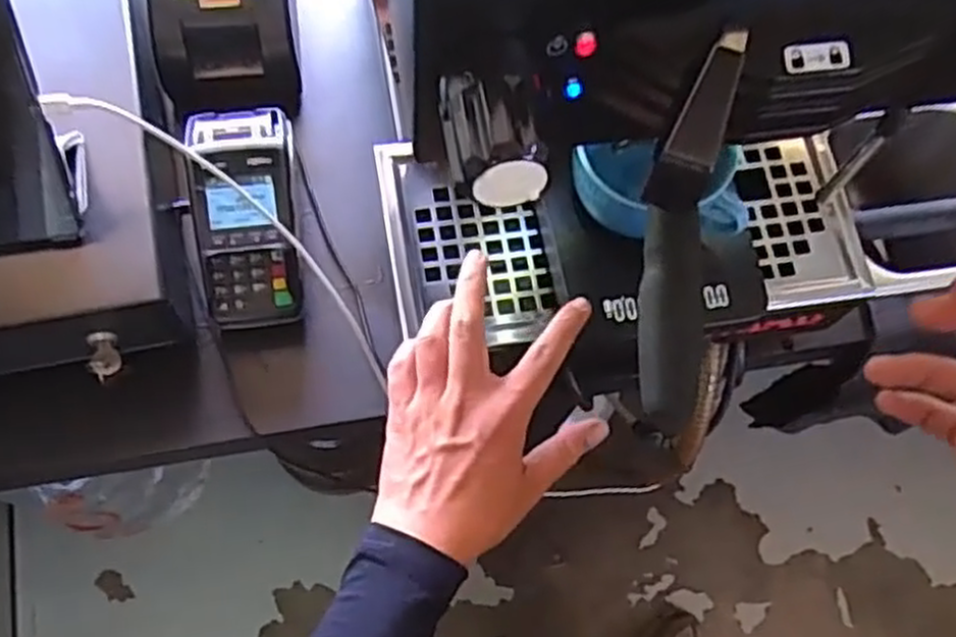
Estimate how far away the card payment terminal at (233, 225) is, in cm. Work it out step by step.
Opposite edges: (235, 112), (252, 328)
Real size ~ 16.3 cm
Size in the image = sqrt((252 - 235)**2 + (328 - 112)**2) = 217 px
Focal length ~ 800 px
Distance = focal length * real size / size in the image = 800 * 16.3 / 217 = 60.1 cm
